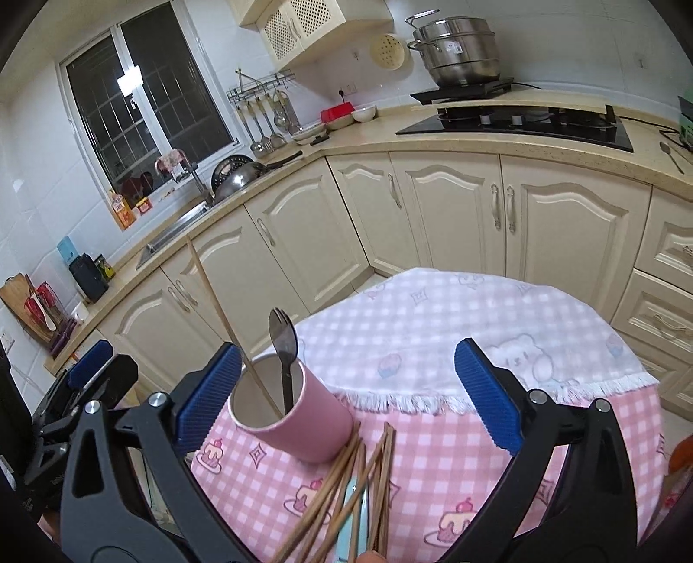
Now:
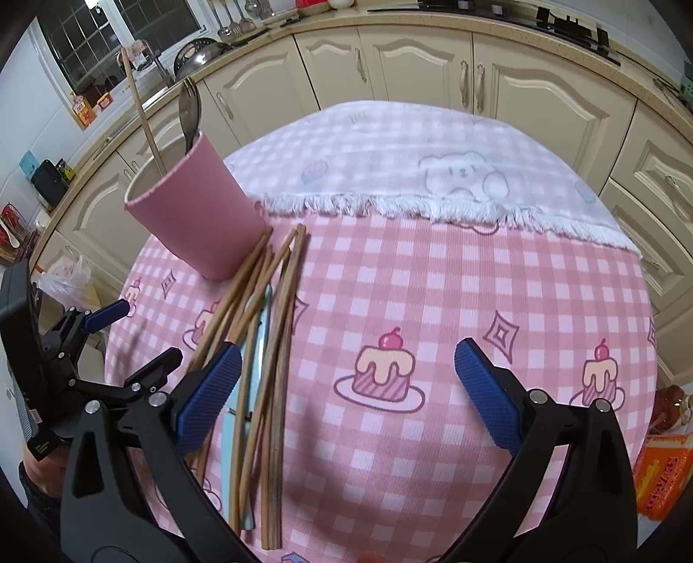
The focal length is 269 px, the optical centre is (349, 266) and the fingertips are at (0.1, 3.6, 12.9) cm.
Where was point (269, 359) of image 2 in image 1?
[375, 527]
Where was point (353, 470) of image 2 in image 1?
out of view
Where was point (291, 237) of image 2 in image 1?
[384, 440]
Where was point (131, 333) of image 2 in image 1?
[219, 488]
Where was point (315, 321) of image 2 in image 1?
[407, 498]
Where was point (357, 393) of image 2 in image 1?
[441, 541]
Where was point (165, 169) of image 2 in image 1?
[263, 386]
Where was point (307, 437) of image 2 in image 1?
out of view
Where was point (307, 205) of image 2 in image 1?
[389, 403]
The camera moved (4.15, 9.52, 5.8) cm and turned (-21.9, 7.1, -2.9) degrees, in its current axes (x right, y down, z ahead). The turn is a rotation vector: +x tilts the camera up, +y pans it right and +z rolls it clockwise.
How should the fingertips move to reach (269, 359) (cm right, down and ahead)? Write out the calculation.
Match in image 1: (375, 527)
Lens distortion: too large to triangulate
Depth ≈ 16.7 cm
Right of the camera ≈ -5.3 cm
Down from the camera ≈ 6.2 cm
From the fingertips = (right, down, depth) - fingertips = (-5.3, 6.2, 16.7) - (0.1, 3.6, 12.9) = (-5.4, 2.6, 3.8) cm
Would closing now pinch that exact spot? no
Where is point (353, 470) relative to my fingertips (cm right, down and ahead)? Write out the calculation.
Match in image 1: out of view, so can't triangulate
Depth ≈ 12.4 cm
Right of the camera ≈ 0.2 cm
Down from the camera ≈ 12.0 cm
From the fingertips = (right, down, depth) - fingertips = (0.2, 12.0, 12.4) - (0.1, 3.6, 12.9) = (0.1, 8.4, -0.5) cm
Would closing now pinch that exact spot? no
